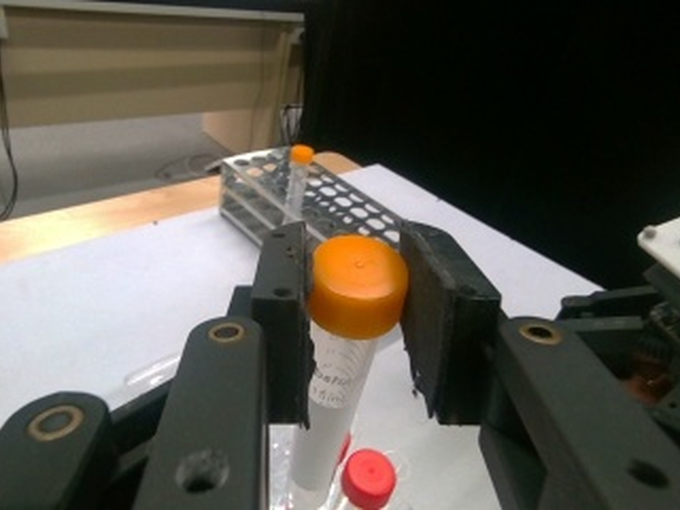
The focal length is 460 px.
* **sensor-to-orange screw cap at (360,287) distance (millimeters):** 99
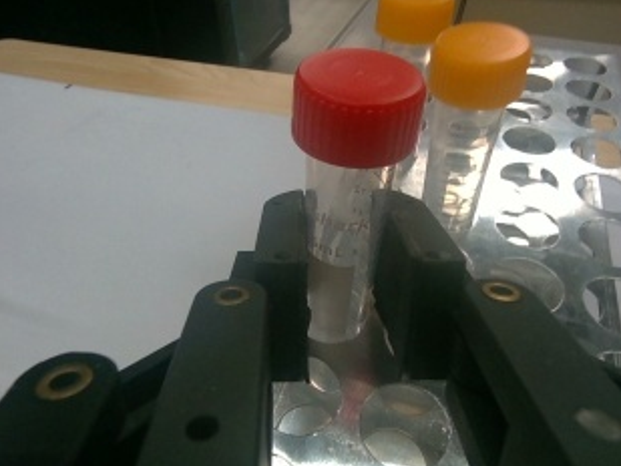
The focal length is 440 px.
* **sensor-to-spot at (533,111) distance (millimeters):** 176
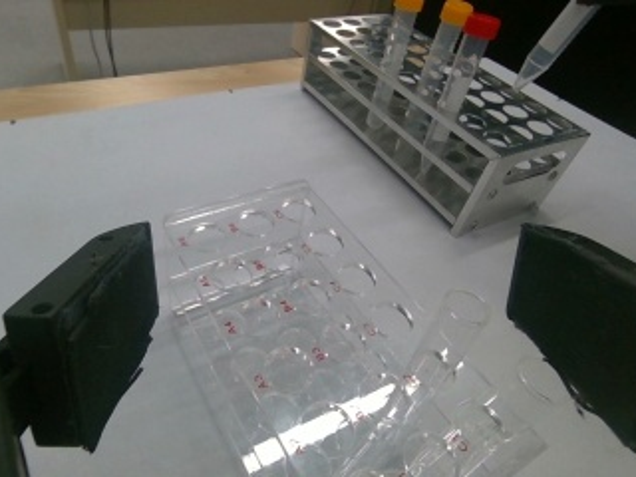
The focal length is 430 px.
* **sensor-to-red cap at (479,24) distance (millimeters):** 283
